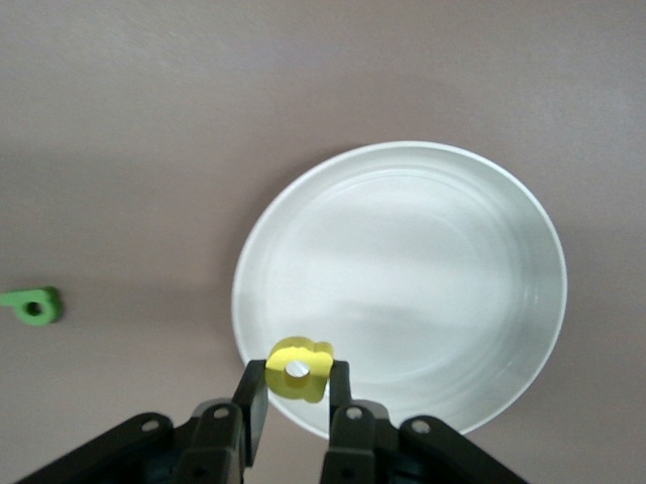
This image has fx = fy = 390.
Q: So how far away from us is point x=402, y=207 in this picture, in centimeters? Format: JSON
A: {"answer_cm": 23.6}
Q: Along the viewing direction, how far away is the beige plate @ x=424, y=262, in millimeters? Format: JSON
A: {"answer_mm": 246}
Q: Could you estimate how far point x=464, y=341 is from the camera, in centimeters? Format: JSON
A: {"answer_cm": 26.1}
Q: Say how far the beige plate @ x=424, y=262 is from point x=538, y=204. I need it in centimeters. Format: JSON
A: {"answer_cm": 7.2}
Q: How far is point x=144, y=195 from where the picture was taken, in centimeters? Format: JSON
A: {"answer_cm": 23.5}
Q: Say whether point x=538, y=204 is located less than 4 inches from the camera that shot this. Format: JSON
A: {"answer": false}
